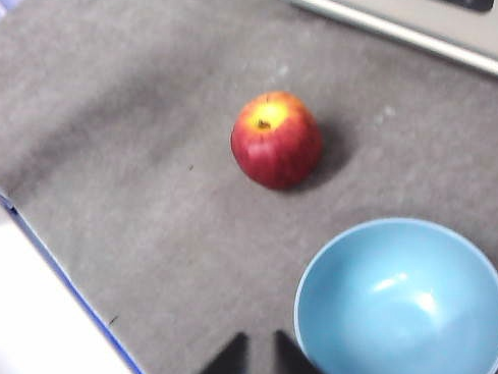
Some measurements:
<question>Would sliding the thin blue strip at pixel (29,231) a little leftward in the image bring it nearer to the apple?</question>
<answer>No</answer>
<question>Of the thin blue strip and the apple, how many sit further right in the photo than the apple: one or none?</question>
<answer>None</answer>
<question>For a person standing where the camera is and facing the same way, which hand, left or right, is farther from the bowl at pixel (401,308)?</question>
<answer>Left</answer>
